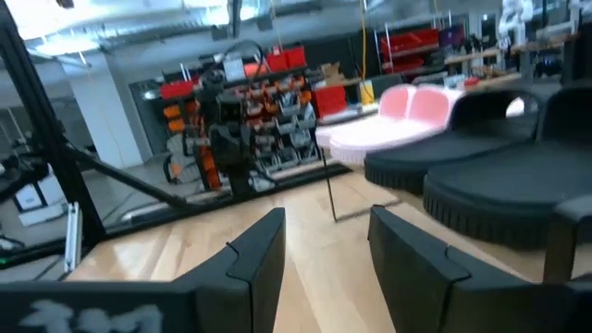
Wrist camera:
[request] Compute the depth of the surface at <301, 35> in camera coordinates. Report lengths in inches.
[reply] Close to 198.6 in.
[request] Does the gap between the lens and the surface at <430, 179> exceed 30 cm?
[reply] No
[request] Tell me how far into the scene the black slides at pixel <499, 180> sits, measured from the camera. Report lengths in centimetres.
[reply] 17.0 cm, roughly.
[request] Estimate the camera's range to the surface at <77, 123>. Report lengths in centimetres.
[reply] Looks like 461.5 cm.
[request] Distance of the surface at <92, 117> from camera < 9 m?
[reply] Yes
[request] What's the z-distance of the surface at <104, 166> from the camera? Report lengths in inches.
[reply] 26.5 in.
